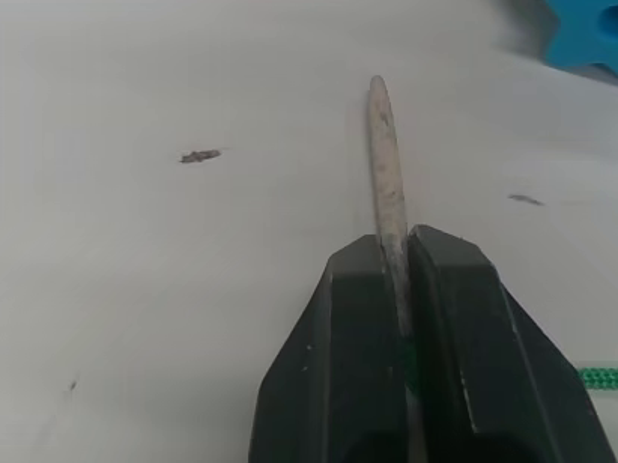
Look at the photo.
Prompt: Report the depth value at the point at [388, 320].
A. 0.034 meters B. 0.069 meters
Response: B

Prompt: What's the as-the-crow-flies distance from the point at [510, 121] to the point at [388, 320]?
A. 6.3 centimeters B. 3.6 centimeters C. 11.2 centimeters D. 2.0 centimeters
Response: A

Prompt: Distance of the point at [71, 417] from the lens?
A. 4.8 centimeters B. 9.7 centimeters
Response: B

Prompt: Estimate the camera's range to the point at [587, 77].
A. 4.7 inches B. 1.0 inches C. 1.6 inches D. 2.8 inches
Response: A

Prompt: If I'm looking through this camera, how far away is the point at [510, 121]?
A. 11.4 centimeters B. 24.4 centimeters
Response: A

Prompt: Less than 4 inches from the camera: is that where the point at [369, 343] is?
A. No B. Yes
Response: B

